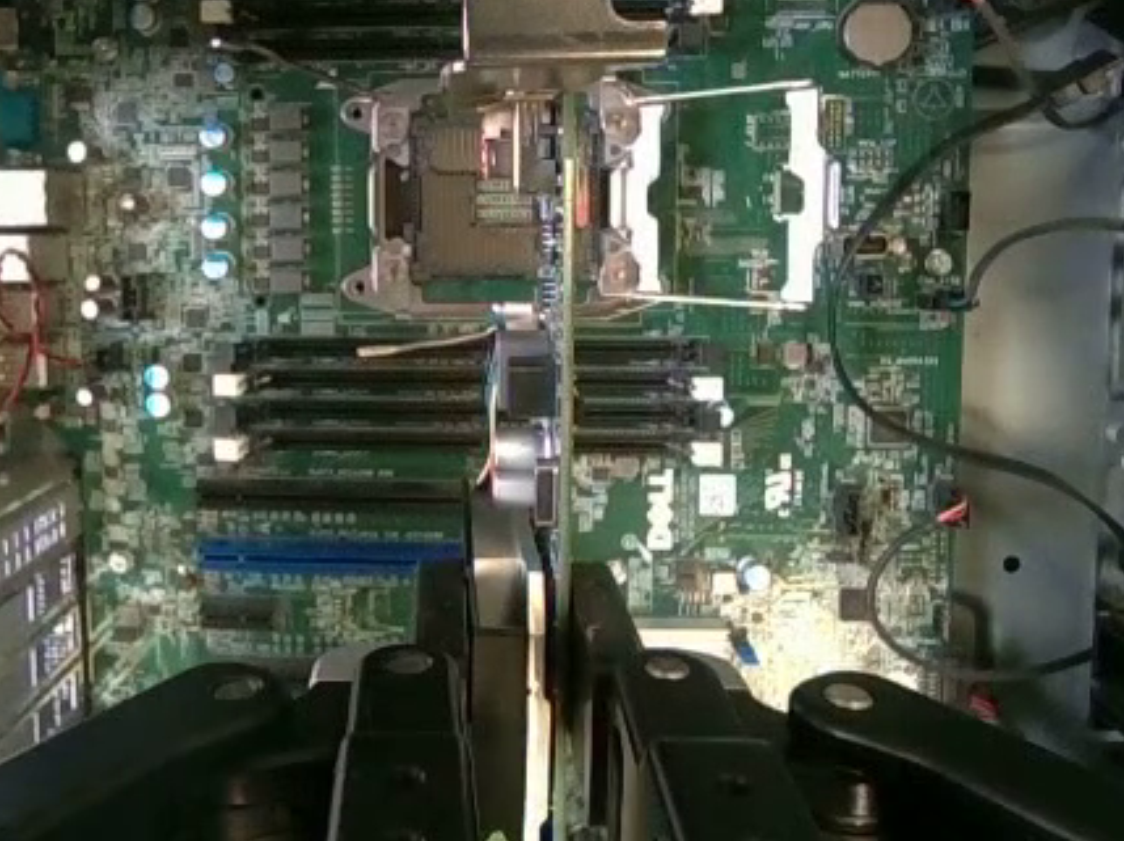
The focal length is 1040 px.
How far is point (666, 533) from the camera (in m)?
0.33
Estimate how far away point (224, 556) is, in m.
0.34
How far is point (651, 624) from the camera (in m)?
0.33
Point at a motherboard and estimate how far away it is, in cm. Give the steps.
Position in the image: (284, 255)
Opposite edges: (51, 305), (929, 301)
Size in pixels = √((929 - 51)² + (305 - 301)²) = 878 px
Real size ≈ 27.7 cm
Depth = focal length · real size / size in pixels = 1040 · 27.7 / 878 = 32.8 cm
